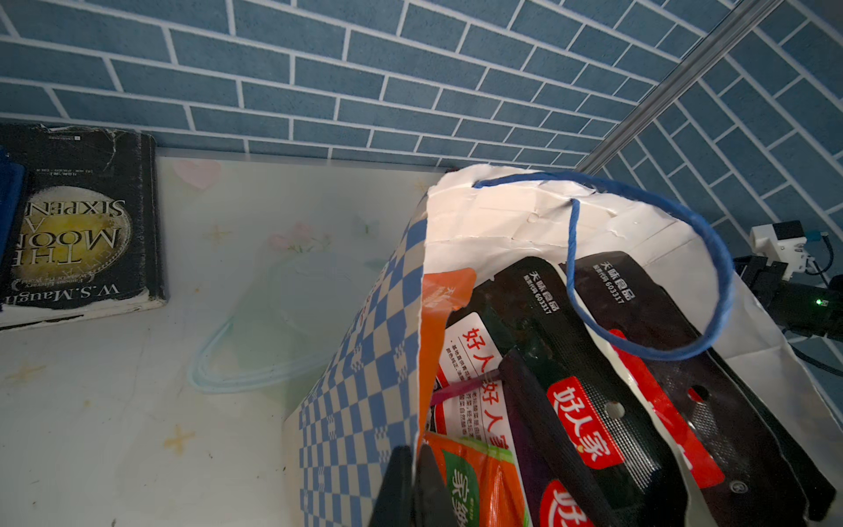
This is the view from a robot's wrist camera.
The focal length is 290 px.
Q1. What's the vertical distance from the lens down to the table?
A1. It's 35.7 cm up.

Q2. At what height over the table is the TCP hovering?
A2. The drop is 25.6 cm.

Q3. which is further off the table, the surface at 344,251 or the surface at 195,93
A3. The surface at 195,93 is higher.

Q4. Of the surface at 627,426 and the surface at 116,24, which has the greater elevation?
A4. The surface at 627,426 is higher.

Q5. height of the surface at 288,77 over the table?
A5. Its height is 10.6 cm.

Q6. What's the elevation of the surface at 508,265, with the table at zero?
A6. It's 21.7 cm up.

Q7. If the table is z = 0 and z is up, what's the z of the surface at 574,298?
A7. It's 23.8 cm up.

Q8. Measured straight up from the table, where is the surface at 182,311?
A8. Its height is 0.0 cm.

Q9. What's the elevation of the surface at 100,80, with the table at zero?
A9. It's 6.6 cm up.

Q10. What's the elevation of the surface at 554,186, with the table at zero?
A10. Its height is 27.6 cm.

